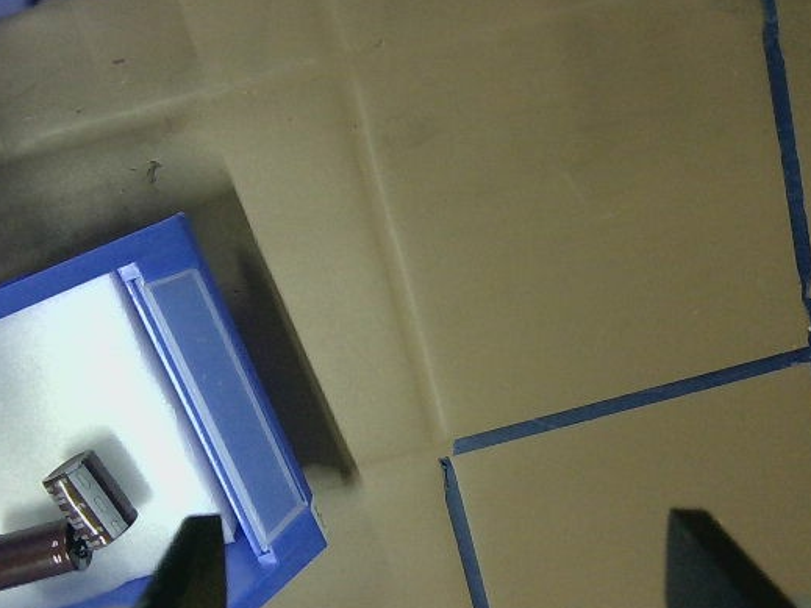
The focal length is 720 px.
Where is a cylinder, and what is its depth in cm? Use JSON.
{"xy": [46, 550], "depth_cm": 38.8}
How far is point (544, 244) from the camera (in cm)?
42.1
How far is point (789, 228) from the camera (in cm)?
42.4
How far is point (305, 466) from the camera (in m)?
0.444
